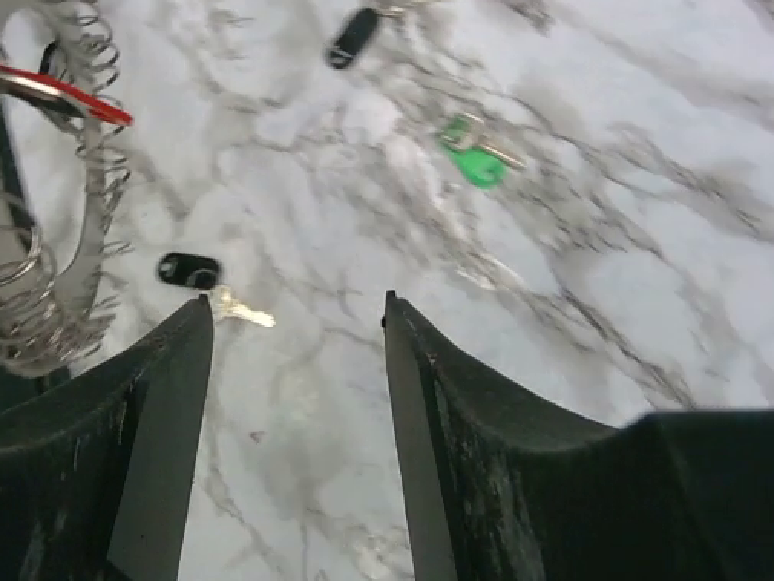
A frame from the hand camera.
how much to nudge the hand left or right for the silver key at <229, 305>
I need it in m. No need to be exact. Left: 0.05 m
How far in front of the end effector tip, along its axis, is the silver key at <229, 305>, in m? No need to be exact. 0.13 m
